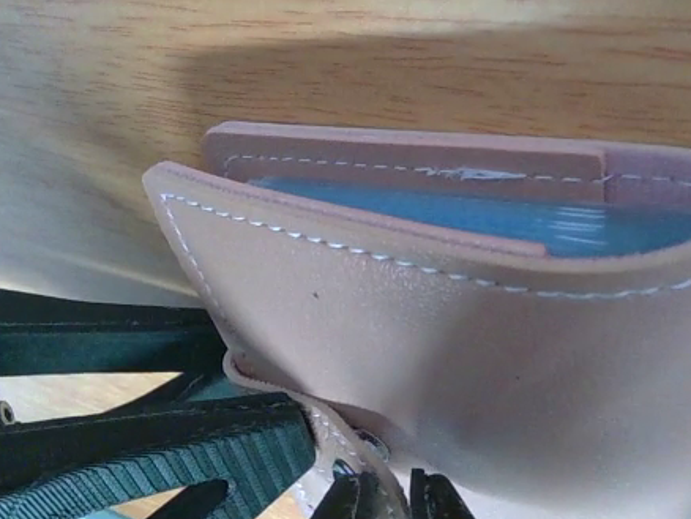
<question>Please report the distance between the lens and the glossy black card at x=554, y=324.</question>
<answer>No glossy black card in view, so I can't say.</answer>
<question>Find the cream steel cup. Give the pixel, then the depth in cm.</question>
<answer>I'd need a view that shows the cream steel cup, and this one doesn't.</answer>
<question>Locate the card holder with one point.</question>
<answer>x=488, y=369</answer>
<question>How distant is point x=227, y=237 from point x=426, y=131?</question>
<answer>2.9 cm.</answer>
<question>what is distance of point x=153, y=245 to the camera</question>
<answer>12.6 cm.</answer>
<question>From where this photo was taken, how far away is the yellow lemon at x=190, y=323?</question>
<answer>This image doesn't seem to have a yellow lemon in it.</answer>
